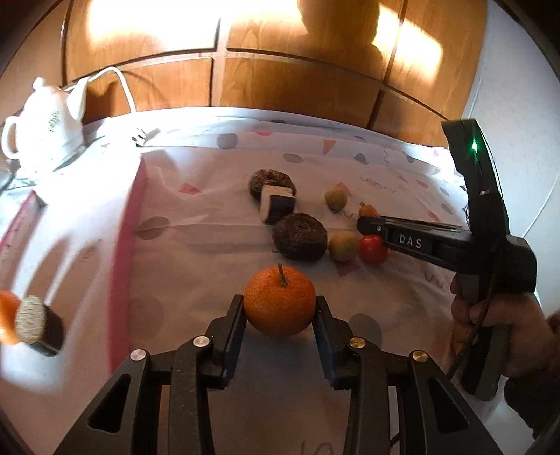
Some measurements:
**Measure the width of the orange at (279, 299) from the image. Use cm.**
3.7

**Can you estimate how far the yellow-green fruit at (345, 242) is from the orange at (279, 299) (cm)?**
9.1

